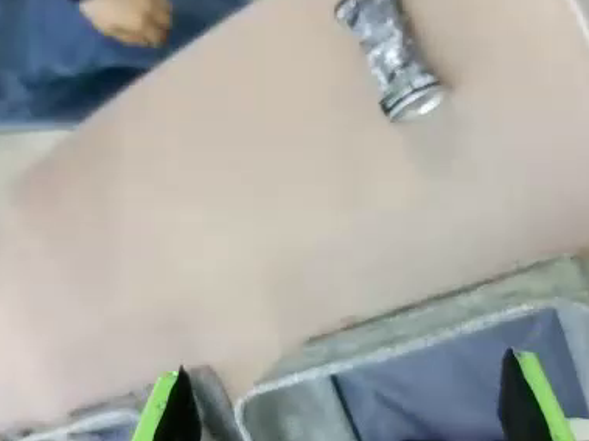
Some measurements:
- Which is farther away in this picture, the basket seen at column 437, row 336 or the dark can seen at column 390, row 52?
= dark can
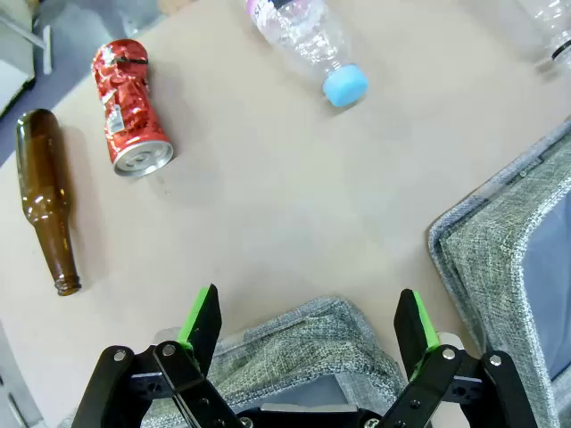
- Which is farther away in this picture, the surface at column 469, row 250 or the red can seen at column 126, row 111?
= red can seen at column 126, row 111
